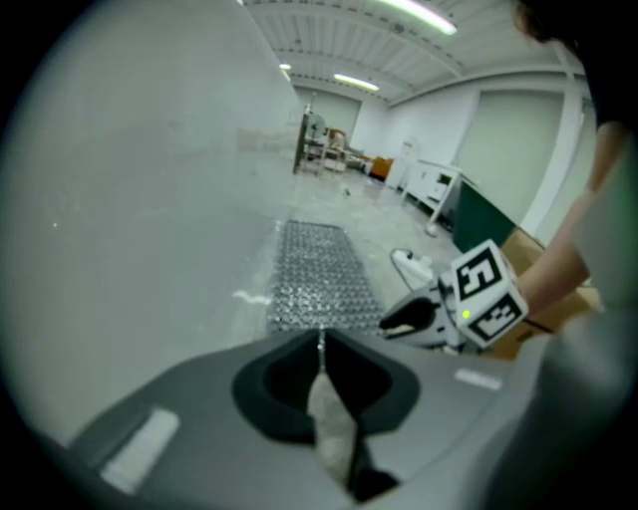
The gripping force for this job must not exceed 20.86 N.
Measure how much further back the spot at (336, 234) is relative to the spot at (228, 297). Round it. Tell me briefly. It's 50 centimeters farther away.
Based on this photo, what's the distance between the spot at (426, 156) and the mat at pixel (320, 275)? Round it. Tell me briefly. 377 centimeters
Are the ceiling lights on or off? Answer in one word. On
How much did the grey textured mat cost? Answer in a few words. Can't tell from the photo
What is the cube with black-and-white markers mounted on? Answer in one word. Gripper
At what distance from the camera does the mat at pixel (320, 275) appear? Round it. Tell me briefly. The mat at pixel (320, 275) sits about 53 centimeters away.
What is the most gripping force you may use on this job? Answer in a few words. 20.86 N
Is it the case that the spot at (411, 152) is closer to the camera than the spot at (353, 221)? no
